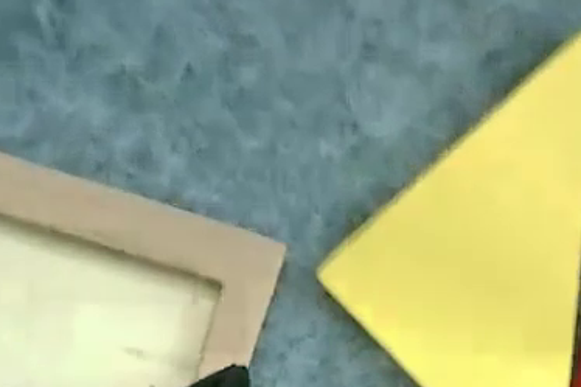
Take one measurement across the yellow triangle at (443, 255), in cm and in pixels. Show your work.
Actual size ≈ 4.5 cm
Opposite edges: (340, 246), (578, 269)
Apparent size = sqrt((578 - 340)^2 + (269 - 246)^2) = 239 px
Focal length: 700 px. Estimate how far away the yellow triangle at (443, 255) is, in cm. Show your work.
Depth = focal length * actual size / apparent size = 700 * 4.5 / 239 = 13.2 cm
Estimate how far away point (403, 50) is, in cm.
13.5
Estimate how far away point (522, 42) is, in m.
0.13
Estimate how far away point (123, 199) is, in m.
0.13
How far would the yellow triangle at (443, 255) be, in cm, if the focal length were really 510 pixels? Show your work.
Depth = focal length * actual size / apparent size = 510 * 4.5 / 239 = 9.6 cm
